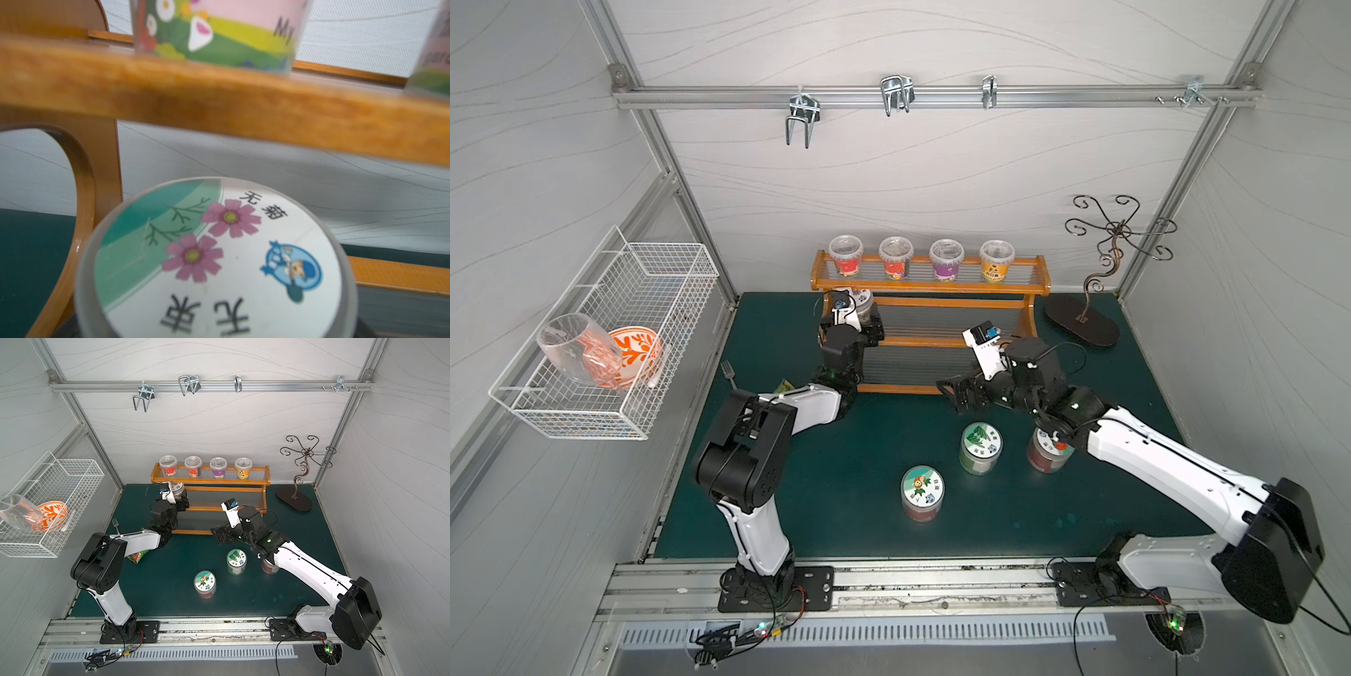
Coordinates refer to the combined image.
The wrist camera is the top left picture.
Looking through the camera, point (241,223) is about 7.9 cm away.
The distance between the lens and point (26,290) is 27.0 cm.
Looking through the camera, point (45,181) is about 37.2 cm away.
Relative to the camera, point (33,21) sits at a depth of 7.0 cm.
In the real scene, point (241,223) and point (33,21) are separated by 9.4 cm, point to point.
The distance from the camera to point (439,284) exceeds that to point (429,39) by 9.4 cm.
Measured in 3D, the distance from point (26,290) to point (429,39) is 42.5 cm.
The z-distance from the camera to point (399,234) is 46.8 cm.
